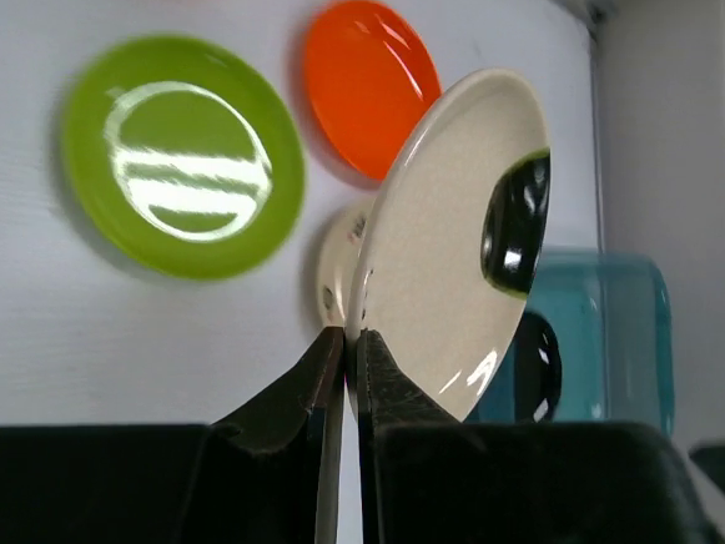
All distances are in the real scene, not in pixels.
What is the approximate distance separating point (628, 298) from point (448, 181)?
55.6 cm

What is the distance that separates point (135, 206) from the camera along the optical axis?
286mm

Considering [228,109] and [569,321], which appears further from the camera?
[569,321]

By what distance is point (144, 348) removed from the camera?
288 millimetres

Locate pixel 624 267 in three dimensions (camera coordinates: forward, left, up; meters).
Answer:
(0.541, -0.295, 0.005)

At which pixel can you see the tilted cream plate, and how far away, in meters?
[448, 228], 0.177 meters

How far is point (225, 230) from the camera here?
321 mm

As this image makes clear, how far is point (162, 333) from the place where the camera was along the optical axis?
0.970 feet

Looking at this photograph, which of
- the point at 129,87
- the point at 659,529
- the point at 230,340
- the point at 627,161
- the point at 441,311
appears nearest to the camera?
the point at 659,529

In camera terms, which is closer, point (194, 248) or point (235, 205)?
point (194, 248)

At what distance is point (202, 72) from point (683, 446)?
736mm

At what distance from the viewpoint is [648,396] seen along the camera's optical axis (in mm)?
622

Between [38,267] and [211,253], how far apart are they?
9.2 centimetres

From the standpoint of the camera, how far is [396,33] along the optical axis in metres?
0.420

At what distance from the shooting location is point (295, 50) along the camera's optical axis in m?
0.368

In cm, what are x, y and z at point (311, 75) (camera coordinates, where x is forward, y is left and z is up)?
(36.0, 3.7, 14.3)

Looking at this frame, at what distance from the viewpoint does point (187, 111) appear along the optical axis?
309 mm

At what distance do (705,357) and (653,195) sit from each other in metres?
0.233
